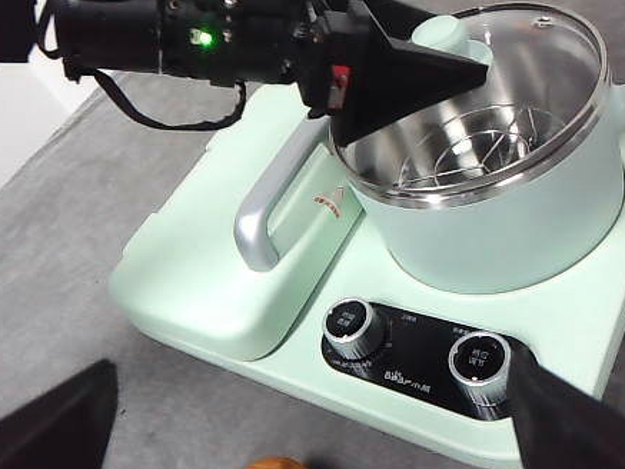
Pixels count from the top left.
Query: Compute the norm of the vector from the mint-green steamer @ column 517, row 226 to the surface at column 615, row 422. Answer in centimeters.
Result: Approx. 25.0cm
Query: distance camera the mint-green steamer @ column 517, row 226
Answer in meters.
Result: Approx. 0.335m
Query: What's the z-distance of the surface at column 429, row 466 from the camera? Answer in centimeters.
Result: Approx. 38.6cm
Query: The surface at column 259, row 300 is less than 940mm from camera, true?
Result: Yes
